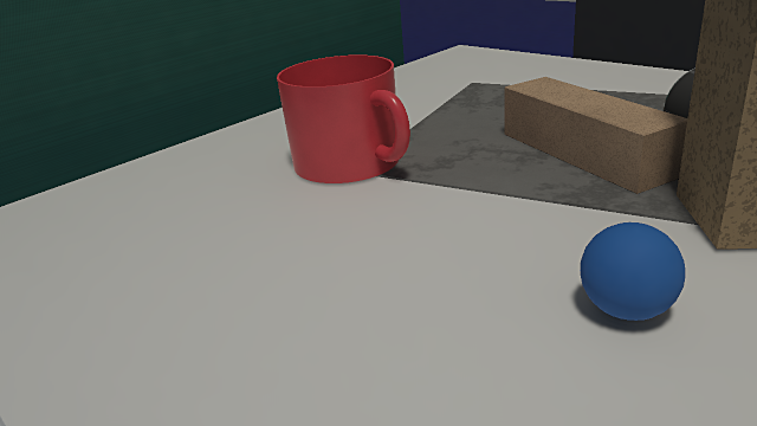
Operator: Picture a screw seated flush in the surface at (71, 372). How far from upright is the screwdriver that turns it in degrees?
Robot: 0
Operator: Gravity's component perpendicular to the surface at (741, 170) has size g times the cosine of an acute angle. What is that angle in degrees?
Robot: 90
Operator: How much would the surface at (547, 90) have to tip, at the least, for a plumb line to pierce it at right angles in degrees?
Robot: 0
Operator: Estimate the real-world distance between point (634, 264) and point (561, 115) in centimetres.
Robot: 19
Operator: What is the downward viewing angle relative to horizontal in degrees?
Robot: 28
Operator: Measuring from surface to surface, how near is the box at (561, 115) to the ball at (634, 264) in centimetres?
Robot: 10
